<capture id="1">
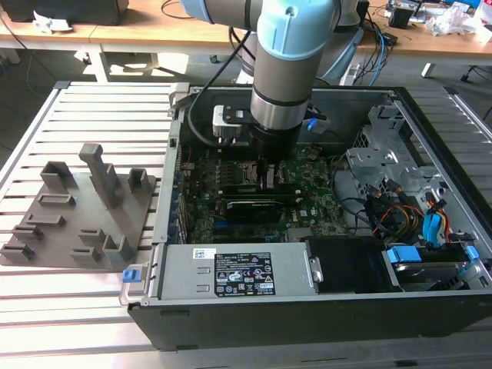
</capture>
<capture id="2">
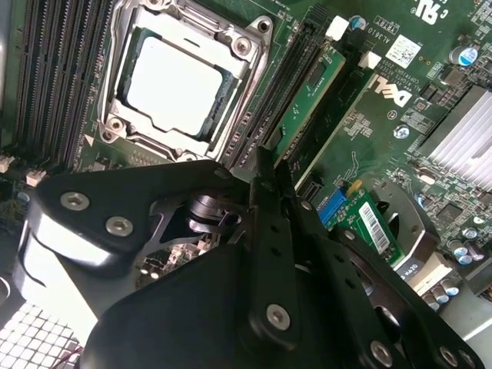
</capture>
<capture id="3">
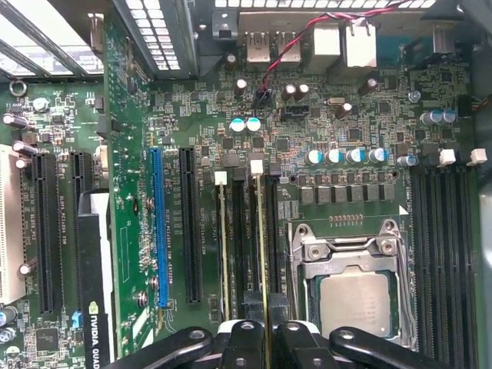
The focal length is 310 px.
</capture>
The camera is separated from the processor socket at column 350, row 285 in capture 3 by 184 mm.
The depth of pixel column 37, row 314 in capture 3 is 175 mm.
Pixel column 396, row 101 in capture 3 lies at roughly 194 mm from the camera.
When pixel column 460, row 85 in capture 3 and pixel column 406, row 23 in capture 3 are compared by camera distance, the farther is pixel column 460, row 85 in capture 3.
